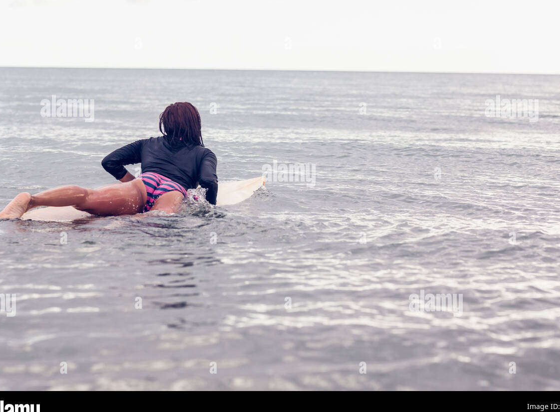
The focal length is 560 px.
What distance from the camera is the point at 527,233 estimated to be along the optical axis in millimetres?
9398

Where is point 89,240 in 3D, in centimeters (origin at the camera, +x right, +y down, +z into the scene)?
(-279, 51, 833)

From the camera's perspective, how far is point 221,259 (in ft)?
25.3

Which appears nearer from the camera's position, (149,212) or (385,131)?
(149,212)

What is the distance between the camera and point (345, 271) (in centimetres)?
734

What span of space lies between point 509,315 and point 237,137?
21696mm

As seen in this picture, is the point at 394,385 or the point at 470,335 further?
the point at 470,335

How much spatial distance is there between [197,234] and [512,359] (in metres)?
5.11

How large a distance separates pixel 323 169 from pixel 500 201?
6.10 m

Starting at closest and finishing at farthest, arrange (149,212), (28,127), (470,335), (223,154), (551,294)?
(470,335) → (551,294) → (149,212) → (223,154) → (28,127)

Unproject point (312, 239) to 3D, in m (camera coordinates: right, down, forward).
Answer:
(0.51, 0.53, 8.82)

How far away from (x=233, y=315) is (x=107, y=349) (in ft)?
4.41

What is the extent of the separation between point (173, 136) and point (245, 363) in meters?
5.22

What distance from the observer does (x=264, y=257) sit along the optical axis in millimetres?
7864

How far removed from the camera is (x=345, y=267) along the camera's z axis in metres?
7.50

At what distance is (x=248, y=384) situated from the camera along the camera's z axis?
4630mm

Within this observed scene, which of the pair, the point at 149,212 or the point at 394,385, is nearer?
the point at 394,385

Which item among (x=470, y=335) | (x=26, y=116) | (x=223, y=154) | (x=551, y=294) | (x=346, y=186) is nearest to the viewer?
(x=470, y=335)

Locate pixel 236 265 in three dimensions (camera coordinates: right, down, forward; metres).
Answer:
(-0.58, 0.79, 7.49)

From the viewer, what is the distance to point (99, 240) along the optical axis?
8.33m

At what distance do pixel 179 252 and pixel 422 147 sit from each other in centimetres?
1717

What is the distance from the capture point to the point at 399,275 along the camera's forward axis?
23.8ft

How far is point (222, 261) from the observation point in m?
7.63
